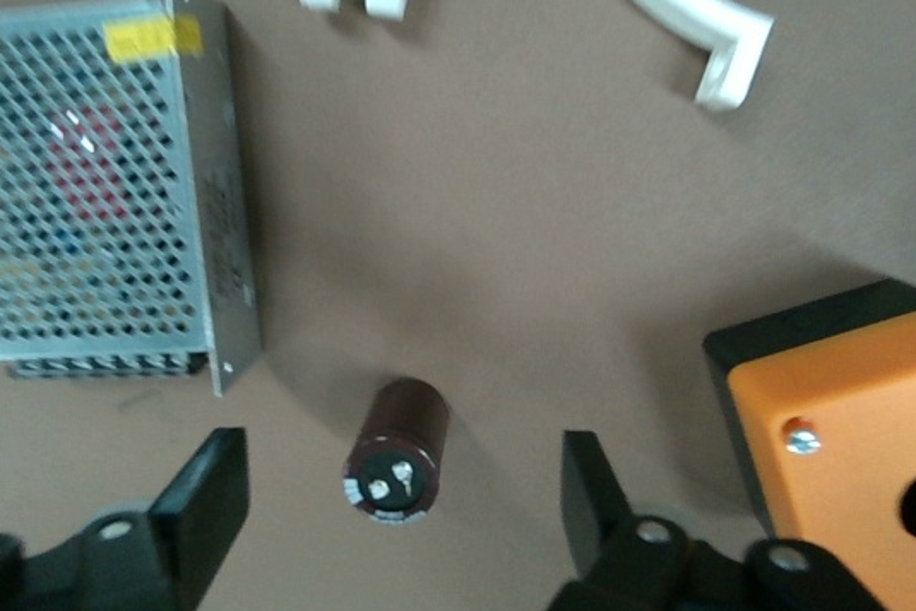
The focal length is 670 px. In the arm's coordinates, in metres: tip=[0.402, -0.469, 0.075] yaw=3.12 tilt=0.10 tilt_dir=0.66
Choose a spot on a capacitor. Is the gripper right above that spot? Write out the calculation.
Capacitor: pixel (398, 447)
Where the gripper would land: (433, 367)
Gap right in the image ≈ -0.006 m
Gap up in the image ≈ -0.007 m
Image right, in the arm's axes = (cos(yaw), sin(yaw)) = (cos(3.12), sin(3.12)) = (-1.000, 0.022)
Image up, in the arm's axes = (-sin(yaw), cos(yaw)) = (-0.022, -1.000)
Move = gap right × image right + gap up × image up = -0.006 × (-1.000, 0.022) + (-0.007) × (-0.022, -1.000) = (0.006, 0.007) m
Target = tip + move = (0.402, -0.469) + (0.006, 0.007) = (0.408, -0.462) m
Length of the move = √(0.006² + 0.007²) = 0.009 m
Lined up (within 0.02 m)? 0.009 < 0.02, so yes
